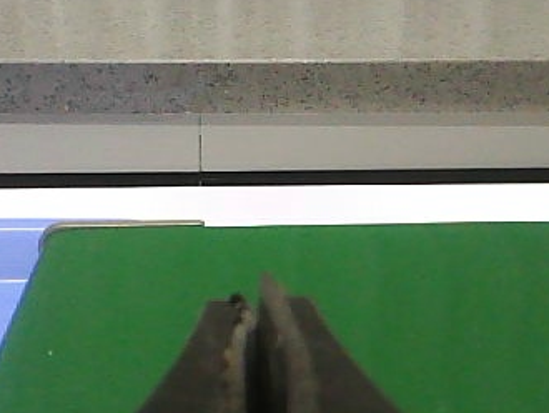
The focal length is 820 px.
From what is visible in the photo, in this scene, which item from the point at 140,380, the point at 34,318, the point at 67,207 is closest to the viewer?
the point at 140,380

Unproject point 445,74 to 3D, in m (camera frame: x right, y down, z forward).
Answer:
(0.114, -0.089, 0.549)

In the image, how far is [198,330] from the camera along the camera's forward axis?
0.100m

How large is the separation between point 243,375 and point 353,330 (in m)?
0.237

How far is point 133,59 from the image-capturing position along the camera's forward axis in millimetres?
542

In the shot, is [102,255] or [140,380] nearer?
[140,380]

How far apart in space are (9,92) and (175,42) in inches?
4.68

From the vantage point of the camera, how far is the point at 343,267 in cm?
36.3

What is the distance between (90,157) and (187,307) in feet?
0.898

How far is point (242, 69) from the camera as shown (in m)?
0.543

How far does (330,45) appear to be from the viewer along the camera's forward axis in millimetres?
569

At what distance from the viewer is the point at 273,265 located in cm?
36.5

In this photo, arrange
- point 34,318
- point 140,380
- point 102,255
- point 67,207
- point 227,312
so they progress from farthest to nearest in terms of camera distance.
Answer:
point 67,207 → point 102,255 → point 34,318 → point 140,380 → point 227,312

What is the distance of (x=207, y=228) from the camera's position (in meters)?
0.392

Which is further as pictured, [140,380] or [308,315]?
[140,380]

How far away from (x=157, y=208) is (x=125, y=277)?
20.3 centimetres

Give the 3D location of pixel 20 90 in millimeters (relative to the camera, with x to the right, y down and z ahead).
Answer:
(-171, -78, 545)

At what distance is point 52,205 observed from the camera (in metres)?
0.557

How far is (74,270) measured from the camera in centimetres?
35.9

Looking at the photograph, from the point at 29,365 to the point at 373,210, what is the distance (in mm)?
303

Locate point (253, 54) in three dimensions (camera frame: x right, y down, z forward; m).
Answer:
(-0.014, -0.104, 0.554)

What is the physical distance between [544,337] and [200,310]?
0.439 feet

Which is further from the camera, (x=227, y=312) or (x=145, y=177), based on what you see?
(x=145, y=177)
